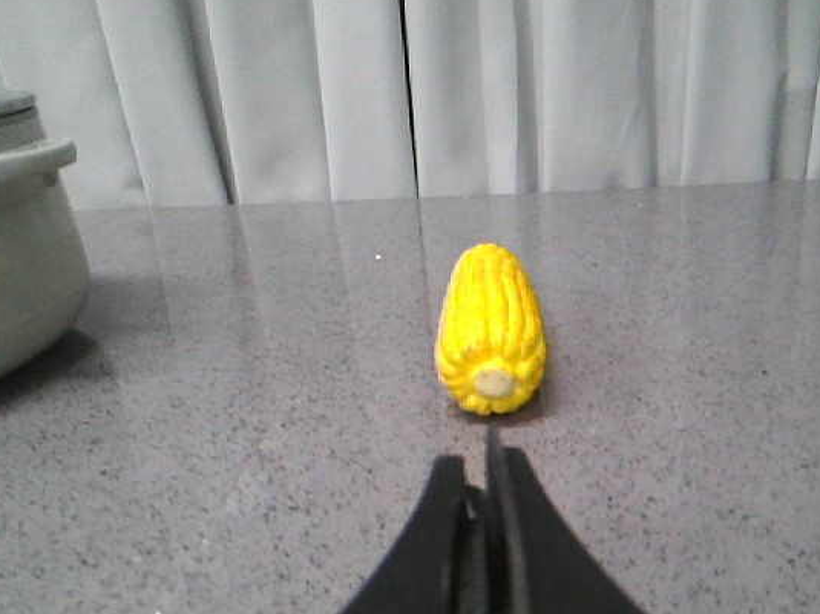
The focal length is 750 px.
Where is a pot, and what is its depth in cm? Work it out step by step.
Position in the image: (34, 261)
Edge pixels: (35, 107), (35, 354)
Apparent size = 354 - 107 = 247 px
Actual size: about 13.7 cm
Depth = focal length * actual size / apparent size = 750 * 13.7 / 247 = 41.6 cm
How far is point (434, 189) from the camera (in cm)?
77.6
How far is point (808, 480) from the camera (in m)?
0.288
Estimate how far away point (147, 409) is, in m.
0.374
